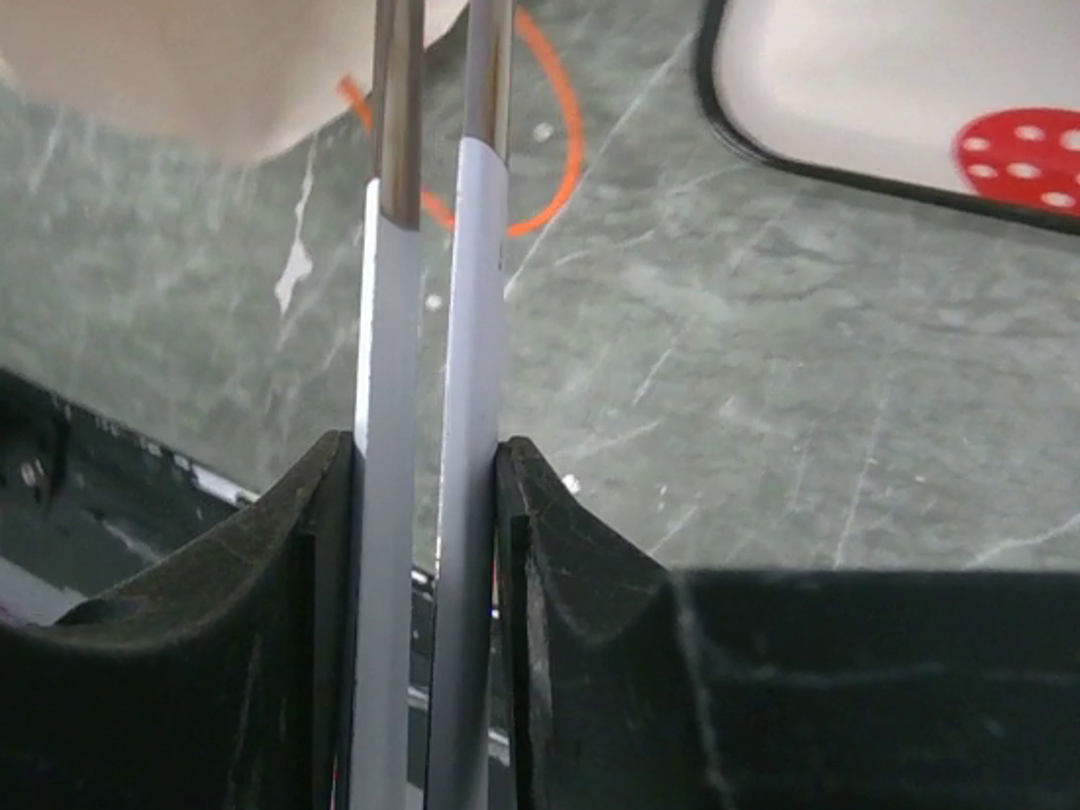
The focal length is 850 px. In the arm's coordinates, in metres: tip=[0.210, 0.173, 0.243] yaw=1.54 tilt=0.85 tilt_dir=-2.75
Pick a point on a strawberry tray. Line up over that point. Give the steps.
Strawberry tray: at (977, 55)
Where the gripper would land: (431, 451)
Gap right in the image ≈ 0.100 m
Gap up in the image ≈ 0.103 m
Image right, in the arm's axes = (cos(yaw), sin(yaw)) = (cos(1.54), sin(1.54)) = (0.031, 1.000)
Image up, in the arm's axes = (-sin(yaw), cos(yaw)) = (-1.000, 0.031)
Move = gap right · image right + gap up · image up = 0.100 · (0.031, 1.000) + 0.103 · (-1.000, 0.031) = (-0.100, 0.103) m
Goal = tip + move = (0.210, 0.173) + (-0.100, 0.103) = (0.110, 0.276) m
Distance to move = √((-0.100)² + 0.103²) = 0.144 m
Already lined up (within 0.02 m)? 0.144 ≥ 0.02, so no
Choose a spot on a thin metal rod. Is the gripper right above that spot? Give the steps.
Thin metal rod: at (457, 736)
Where the gripper would land: (431, 451)
Gap right in the image ≈ 0.019 m
Gap up in the image ≈ -0.032 m
Image right, in the arm's axes = (cos(yaw), sin(yaw)) = (cos(1.54), sin(1.54)) = (0.031, 1.000)
Image up, in the arm's axes = (-sin(yaw), cos(yaw)) = (-1.000, 0.031)
Move = gap right · image right + gap up · image up = 0.019 · (0.031, 1.000) + (-0.032) · (-1.000, 0.031) = (0.033, 0.018) m
Goal = tip + move = (0.210, 0.173) + (0.033, 0.018) = (0.243, 0.191) m
Distance to move = √(0.033² + 0.018²) = 0.038 m
Lined up (within 0.02 m)? 0.038 ≥ 0.02, so no
